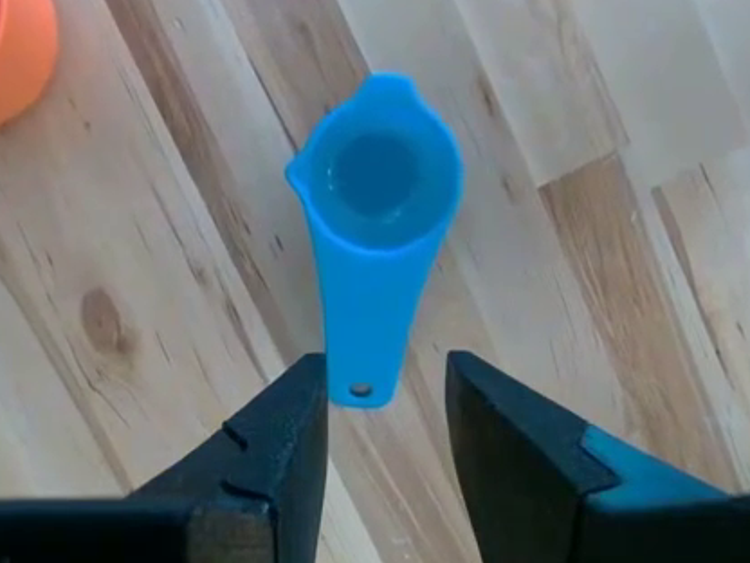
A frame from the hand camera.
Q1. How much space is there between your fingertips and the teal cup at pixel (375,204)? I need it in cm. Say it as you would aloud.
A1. fourteen centimetres

